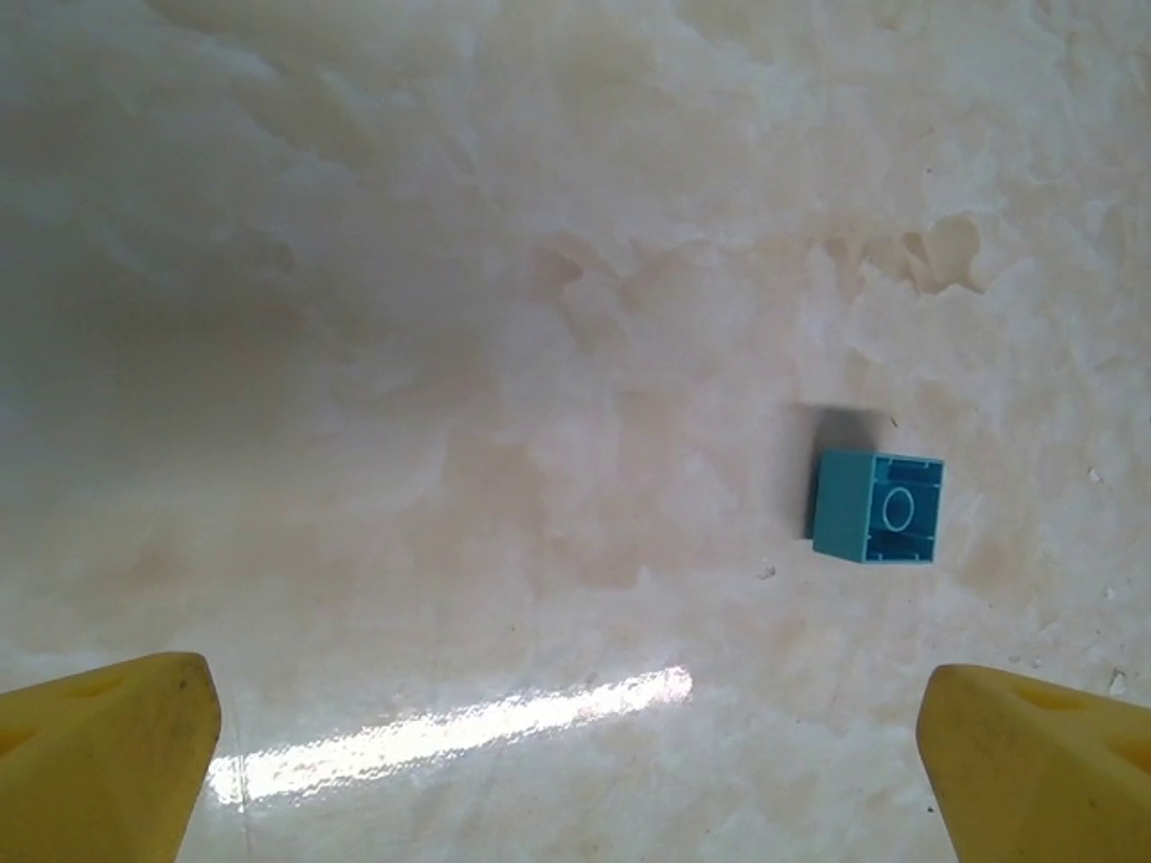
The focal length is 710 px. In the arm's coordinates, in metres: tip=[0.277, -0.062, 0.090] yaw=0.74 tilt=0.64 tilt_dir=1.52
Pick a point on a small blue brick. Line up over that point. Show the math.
Small blue brick: pixel (876, 498)
Going straight down, the gripper lands at: (407, 578)
Error right in the picture: about 0.132 m
Error up in the picture: about 0.015 m
Picture right, in the arm's axes = (cos(yaw), sin(yaw)) = (cos(0.74), sin(0.74)) = (0.738, 0.674)
Picture up, in the arm's axes = (-sin(yaw), cos(yaw)) = (-0.674, 0.738)
Move = error right * picture right + error up * picture up = 0.132 * (0.738, 0.674) + 0.015 * (-0.674, 0.738) = (0.087, 0.100) m
Target = tip + move = (0.277, -0.062) + (0.087, 0.100) = (0.364, 0.038) m
Length of the move = sqrt(0.087^2 + 0.100^2) = 0.133 m
Lined up before moving (within 0.02 m)? 0.133 >= 0.02, so no
